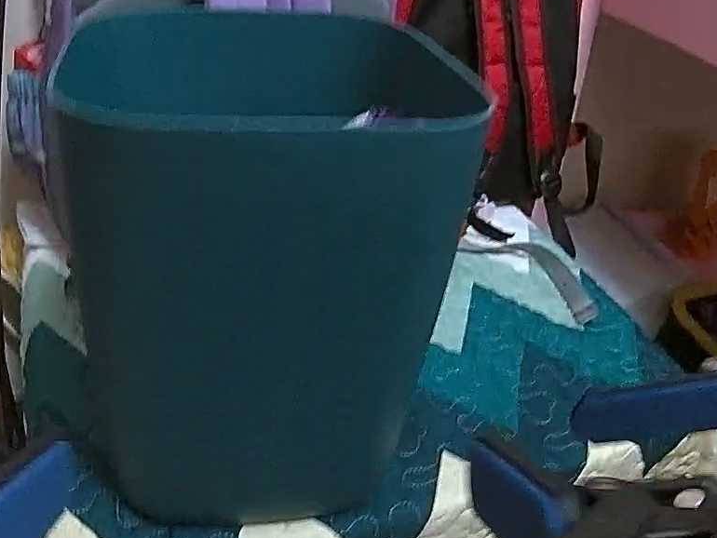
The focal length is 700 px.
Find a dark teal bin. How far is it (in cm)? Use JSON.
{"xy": [264, 256], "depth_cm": 31.4}
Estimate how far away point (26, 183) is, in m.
0.708
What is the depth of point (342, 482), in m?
0.436
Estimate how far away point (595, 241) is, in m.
0.945
